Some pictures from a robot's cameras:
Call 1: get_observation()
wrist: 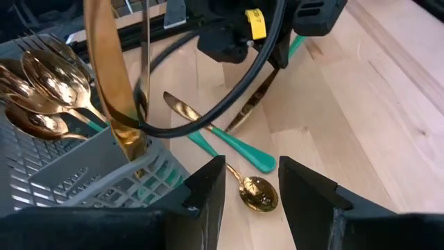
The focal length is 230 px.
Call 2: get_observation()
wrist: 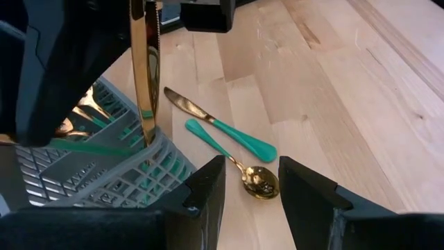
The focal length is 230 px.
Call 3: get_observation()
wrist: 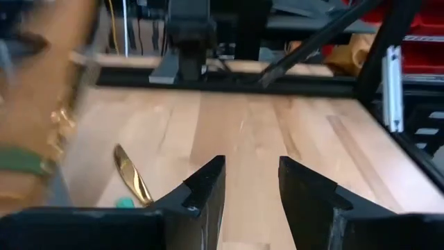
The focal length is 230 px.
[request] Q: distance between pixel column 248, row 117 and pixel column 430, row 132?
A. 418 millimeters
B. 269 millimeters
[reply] A. 418 millimeters
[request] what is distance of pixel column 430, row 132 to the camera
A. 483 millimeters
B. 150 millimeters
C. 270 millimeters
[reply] A. 483 millimeters
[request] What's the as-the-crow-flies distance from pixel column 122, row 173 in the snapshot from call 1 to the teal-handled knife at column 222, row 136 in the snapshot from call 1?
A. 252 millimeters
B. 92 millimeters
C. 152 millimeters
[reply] C. 152 millimeters
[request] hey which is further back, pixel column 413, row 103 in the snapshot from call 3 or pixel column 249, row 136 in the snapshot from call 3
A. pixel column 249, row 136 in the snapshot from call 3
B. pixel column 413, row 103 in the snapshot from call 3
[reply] B. pixel column 413, row 103 in the snapshot from call 3
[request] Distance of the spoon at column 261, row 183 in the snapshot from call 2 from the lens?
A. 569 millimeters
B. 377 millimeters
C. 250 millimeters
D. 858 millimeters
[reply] C. 250 millimeters
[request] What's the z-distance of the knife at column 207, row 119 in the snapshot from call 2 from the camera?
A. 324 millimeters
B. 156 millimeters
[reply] A. 324 millimeters
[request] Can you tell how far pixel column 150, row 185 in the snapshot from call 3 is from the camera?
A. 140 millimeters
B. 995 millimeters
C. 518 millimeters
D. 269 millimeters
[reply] D. 269 millimeters
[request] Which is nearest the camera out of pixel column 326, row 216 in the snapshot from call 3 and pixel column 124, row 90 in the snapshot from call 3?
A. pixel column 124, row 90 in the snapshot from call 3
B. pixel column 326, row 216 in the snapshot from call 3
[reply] B. pixel column 326, row 216 in the snapshot from call 3
